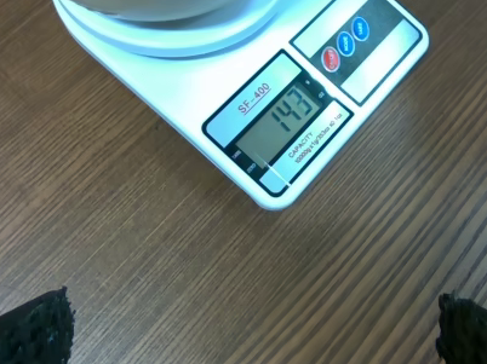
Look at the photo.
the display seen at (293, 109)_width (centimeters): 2.0
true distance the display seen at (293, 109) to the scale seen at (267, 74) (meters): 0.025
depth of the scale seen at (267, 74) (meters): 0.218
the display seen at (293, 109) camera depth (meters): 0.216
